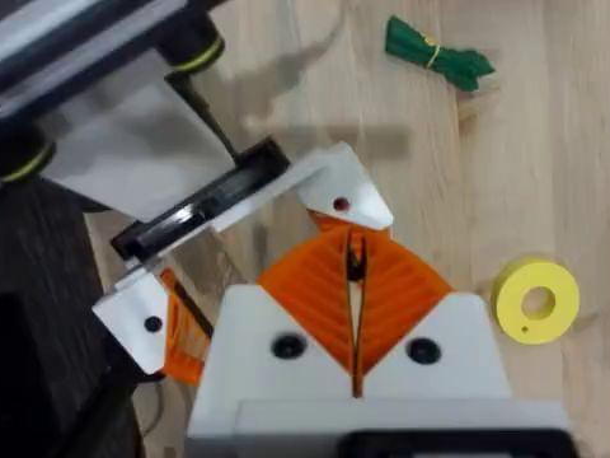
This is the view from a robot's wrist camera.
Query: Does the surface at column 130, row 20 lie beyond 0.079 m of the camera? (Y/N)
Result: Y
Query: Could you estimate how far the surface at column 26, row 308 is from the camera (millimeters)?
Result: 1297 mm
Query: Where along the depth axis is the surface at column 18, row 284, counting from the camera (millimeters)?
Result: 1283 mm
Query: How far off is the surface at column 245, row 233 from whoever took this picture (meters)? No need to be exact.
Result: 0.45 m
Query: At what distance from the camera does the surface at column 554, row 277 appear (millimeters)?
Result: 448 mm
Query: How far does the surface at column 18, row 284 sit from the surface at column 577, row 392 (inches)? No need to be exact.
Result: 52 in
